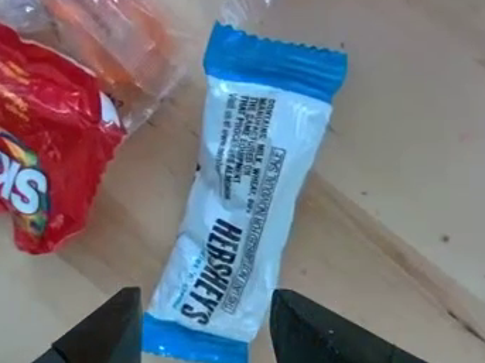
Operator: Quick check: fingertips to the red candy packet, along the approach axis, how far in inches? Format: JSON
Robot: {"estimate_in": 1.4}
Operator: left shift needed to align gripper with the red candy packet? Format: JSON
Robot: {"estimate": true}
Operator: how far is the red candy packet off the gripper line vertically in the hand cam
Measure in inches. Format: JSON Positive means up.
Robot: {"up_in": 1.5}
